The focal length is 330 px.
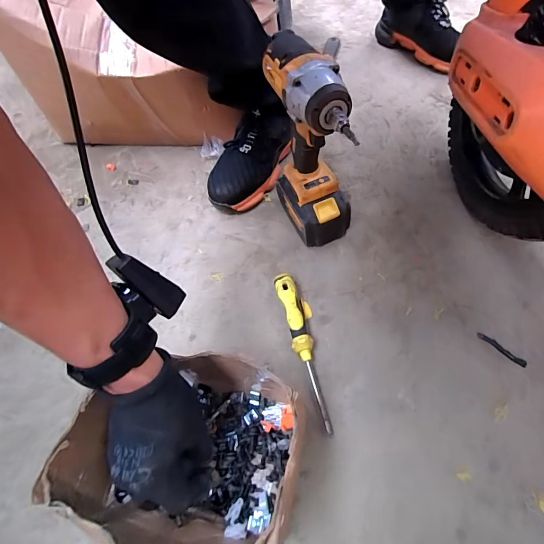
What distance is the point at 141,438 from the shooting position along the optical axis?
301 millimetres

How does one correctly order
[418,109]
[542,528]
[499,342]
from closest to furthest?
[542,528] → [499,342] → [418,109]

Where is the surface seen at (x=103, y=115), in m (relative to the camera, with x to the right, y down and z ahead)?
(-0.295, -0.285, 0.615)

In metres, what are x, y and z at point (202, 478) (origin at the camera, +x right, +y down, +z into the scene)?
(-0.063, 0.199, 0.355)

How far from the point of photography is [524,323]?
397 millimetres

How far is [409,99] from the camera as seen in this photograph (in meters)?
0.66

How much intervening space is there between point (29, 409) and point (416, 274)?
0.51m

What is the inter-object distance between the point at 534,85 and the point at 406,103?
496mm

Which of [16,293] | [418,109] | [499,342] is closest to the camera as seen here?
[16,293]

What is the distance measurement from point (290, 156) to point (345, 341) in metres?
0.37

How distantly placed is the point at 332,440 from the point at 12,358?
42.7 centimetres

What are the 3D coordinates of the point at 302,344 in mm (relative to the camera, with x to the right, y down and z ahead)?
(42, 87, 414)

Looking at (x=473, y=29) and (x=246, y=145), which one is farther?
(x=246, y=145)

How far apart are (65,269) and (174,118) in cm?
44.3

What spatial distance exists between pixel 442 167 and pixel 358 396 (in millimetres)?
425

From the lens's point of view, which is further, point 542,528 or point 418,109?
point 418,109

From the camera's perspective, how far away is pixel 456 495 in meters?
0.33

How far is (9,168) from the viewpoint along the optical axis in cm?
20.9

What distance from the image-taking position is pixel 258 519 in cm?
35.4

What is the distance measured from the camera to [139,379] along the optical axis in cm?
29.0

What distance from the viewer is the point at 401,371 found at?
15.76 inches

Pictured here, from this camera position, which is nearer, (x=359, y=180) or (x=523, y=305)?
(x=523, y=305)

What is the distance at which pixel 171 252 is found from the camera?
21.59 inches
